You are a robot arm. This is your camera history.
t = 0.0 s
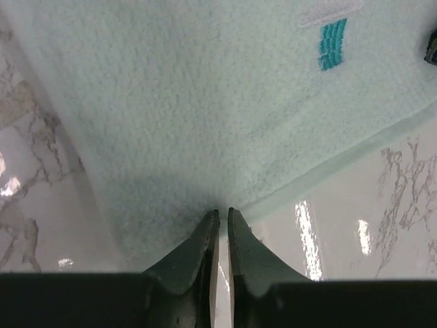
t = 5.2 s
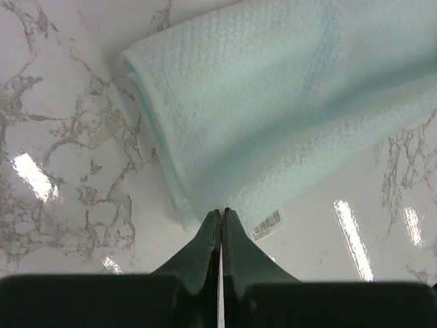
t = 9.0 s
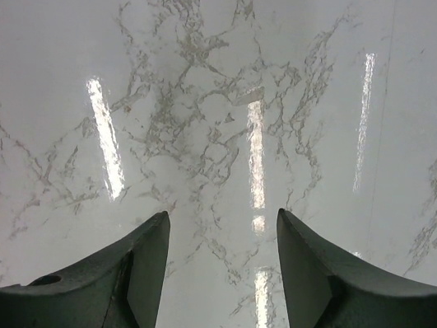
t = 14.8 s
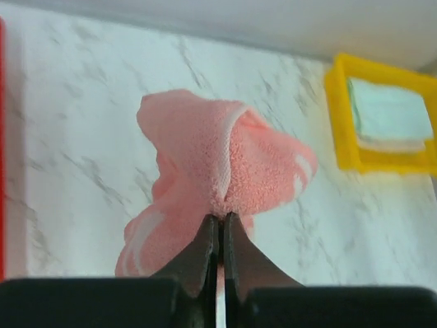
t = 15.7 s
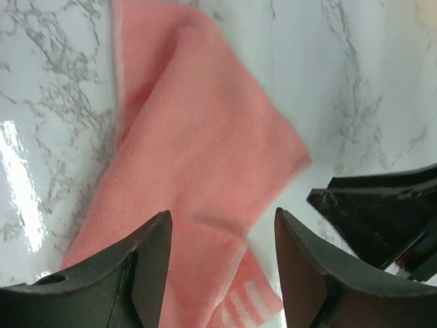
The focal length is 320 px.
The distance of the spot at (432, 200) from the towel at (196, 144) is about 178 mm.
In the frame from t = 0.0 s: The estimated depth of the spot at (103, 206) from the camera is 129 mm.
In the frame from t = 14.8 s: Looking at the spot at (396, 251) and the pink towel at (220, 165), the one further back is the spot at (396, 251).
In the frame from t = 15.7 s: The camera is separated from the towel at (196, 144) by 278 mm.
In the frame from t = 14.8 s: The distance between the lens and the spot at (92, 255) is 433 mm.
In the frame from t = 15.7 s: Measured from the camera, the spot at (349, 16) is 310 mm away.
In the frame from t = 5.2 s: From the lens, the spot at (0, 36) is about 156 mm away.
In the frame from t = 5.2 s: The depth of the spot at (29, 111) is 165 mm.
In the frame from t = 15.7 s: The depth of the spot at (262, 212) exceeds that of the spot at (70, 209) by 71 mm.
